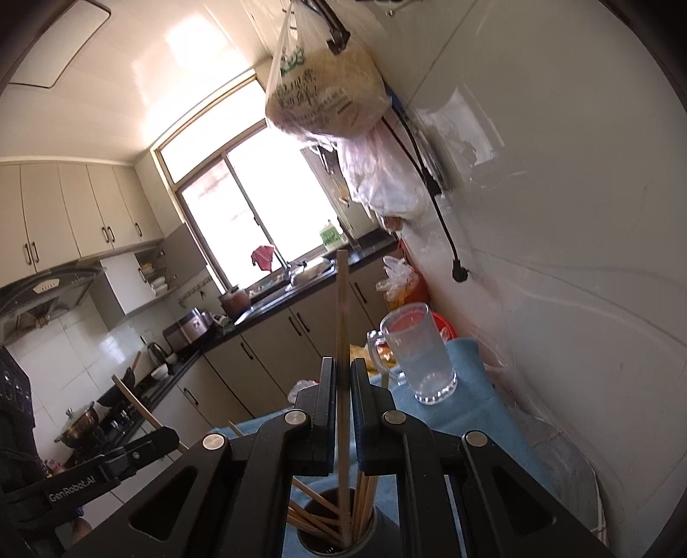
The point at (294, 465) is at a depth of 2.6 in.
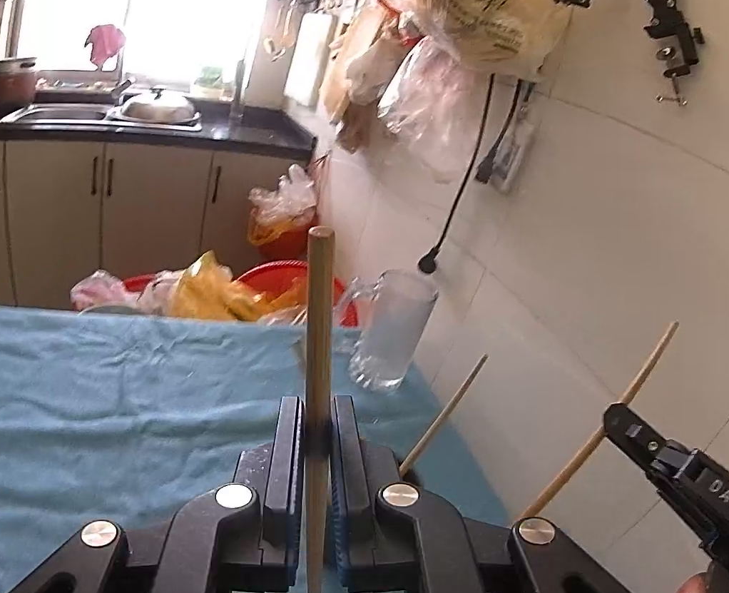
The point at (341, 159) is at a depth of 48.8 in.
